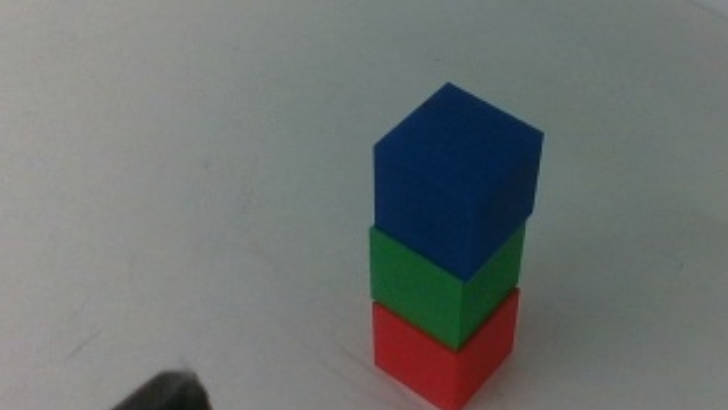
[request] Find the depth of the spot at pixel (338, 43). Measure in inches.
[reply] It's roughly 27.5 inches from the lens.
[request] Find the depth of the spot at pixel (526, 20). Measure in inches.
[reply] It's roughly 28.3 inches from the lens.
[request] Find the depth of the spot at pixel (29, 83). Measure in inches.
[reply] It's roughly 26.4 inches from the lens.
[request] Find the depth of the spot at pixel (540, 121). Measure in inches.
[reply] It's roughly 25.6 inches from the lens.
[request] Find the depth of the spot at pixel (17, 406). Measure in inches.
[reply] It's roughly 20.4 inches from the lens.
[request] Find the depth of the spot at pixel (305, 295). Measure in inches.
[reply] It's roughly 22.0 inches from the lens.
